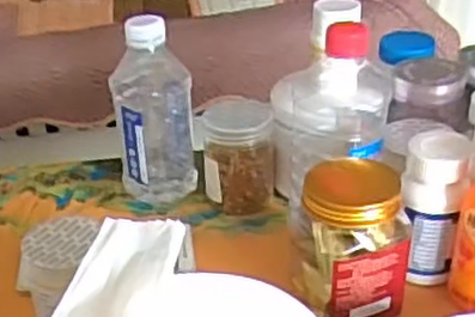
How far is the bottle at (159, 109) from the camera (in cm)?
68.4
